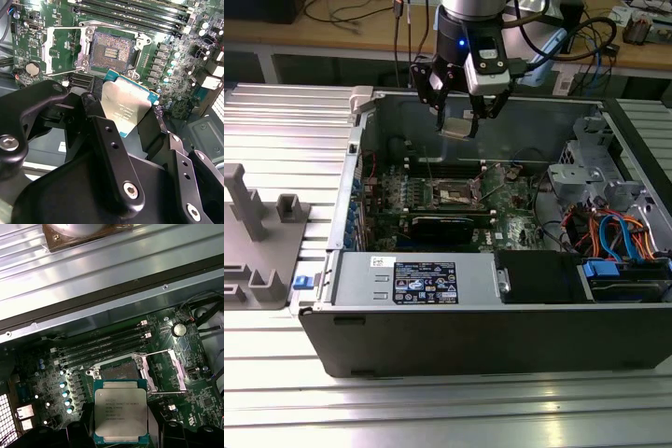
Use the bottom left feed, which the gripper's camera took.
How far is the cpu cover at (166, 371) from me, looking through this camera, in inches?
approximately 11.7 in
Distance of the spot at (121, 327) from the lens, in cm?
approximately 30.2 cm
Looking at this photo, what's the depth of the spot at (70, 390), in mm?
approximately 294 mm
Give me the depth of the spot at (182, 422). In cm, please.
approximately 29.0 cm
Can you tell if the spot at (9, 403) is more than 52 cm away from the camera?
no
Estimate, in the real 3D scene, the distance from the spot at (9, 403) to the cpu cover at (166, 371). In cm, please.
approximately 24.1 cm
